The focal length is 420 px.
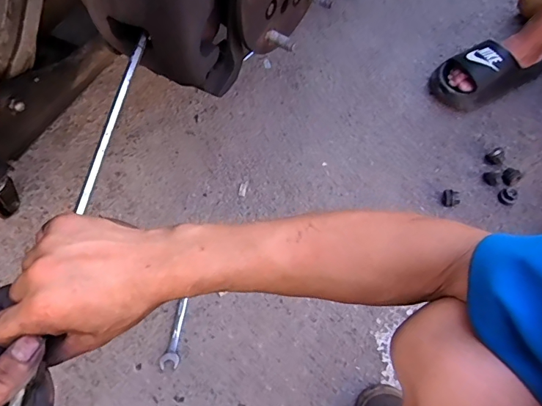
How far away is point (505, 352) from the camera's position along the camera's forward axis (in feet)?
0.842

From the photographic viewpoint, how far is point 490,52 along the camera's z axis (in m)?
0.828

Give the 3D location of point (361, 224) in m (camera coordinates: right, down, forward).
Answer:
(0.070, 0.017, 0.327)

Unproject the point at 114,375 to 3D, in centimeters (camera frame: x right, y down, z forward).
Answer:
(-23.8, 26.3, 64.7)

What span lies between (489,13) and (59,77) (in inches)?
38.46

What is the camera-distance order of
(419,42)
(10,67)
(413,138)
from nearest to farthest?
(10,67) → (413,138) → (419,42)

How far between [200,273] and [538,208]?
72.8 cm

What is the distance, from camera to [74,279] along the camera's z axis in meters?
0.274

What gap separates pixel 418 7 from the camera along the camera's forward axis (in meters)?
1.022

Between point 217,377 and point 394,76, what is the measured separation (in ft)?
2.326

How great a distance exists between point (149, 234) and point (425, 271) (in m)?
0.207

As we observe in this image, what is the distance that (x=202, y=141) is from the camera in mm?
837

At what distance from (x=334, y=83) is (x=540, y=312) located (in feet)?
2.414

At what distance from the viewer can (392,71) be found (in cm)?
93.1

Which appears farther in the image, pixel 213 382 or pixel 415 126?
pixel 415 126

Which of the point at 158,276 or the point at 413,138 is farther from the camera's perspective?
the point at 413,138

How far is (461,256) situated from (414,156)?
1.829 ft

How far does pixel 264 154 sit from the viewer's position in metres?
0.827

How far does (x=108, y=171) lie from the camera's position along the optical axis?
811 millimetres

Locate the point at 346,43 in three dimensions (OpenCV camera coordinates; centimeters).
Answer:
(17.7, -37.3, 97.5)

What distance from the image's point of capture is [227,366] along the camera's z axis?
0.658 m

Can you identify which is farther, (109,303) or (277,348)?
(277,348)

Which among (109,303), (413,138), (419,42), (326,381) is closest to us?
(109,303)
